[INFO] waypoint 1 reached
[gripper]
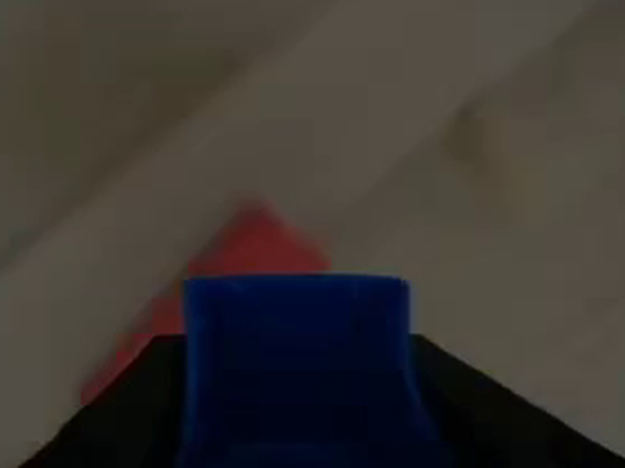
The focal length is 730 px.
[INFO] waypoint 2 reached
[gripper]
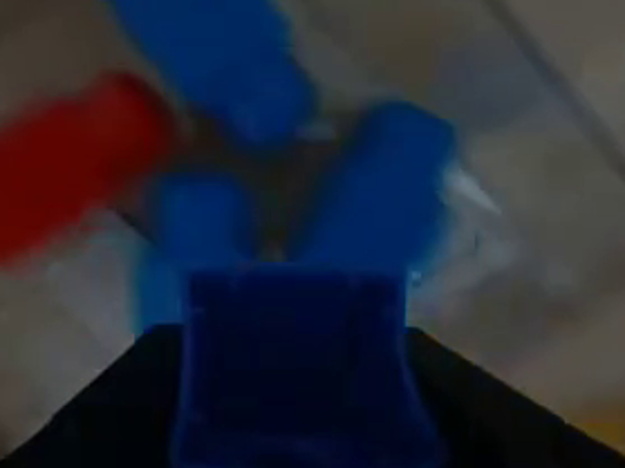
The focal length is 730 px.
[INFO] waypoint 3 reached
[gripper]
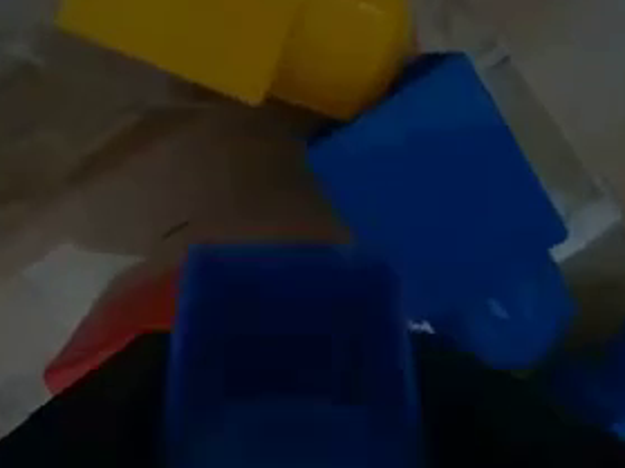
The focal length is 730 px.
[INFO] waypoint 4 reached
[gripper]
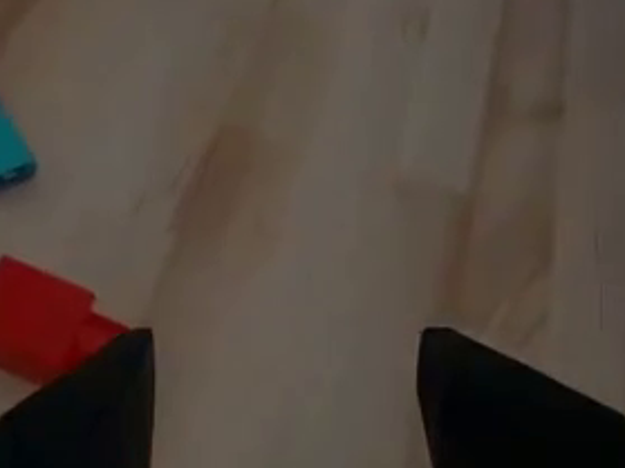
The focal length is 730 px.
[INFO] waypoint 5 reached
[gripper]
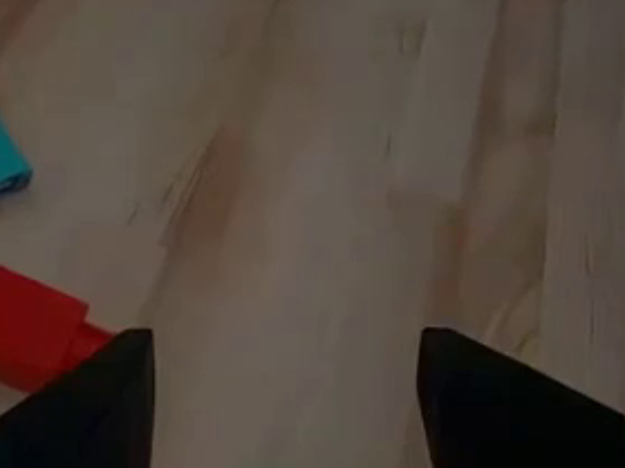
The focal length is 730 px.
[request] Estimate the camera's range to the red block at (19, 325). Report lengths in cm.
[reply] 24.9 cm
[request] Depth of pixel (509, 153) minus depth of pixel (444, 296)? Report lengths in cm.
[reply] 6.7 cm
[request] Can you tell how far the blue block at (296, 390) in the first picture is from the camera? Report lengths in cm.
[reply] 9.0 cm
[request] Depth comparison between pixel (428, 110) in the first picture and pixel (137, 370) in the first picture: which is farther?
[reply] pixel (428, 110) in the first picture
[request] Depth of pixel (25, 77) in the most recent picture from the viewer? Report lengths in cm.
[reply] 33.7 cm
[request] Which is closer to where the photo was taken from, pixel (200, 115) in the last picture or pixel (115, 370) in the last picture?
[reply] pixel (115, 370) in the last picture
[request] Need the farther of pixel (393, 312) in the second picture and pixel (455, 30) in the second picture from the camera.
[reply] pixel (455, 30) in the second picture
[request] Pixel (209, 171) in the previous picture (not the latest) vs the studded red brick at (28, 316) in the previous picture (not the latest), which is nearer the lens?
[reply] the studded red brick at (28, 316) in the previous picture (not the latest)
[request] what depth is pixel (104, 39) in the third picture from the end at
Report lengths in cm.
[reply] 11.8 cm
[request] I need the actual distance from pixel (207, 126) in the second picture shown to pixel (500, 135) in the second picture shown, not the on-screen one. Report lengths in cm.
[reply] 9.0 cm
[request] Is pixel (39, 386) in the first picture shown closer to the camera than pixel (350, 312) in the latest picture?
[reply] yes
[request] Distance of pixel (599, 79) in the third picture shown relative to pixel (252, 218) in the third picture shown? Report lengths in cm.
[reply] 8.0 cm
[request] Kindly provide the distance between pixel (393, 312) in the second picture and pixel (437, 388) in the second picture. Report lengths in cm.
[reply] 1.7 cm
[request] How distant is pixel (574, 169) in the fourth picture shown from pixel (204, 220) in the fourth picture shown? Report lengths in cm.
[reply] 22.6 cm
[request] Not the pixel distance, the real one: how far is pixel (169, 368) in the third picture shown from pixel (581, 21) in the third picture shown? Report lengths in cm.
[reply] 11.7 cm
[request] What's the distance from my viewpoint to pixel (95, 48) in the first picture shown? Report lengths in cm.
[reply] 17.1 cm
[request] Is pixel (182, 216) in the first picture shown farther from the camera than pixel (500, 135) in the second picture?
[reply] no
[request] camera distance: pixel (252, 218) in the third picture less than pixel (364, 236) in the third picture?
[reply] no
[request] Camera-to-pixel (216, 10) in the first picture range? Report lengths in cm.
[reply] 17.7 cm
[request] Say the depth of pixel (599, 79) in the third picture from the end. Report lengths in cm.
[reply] 16.1 cm
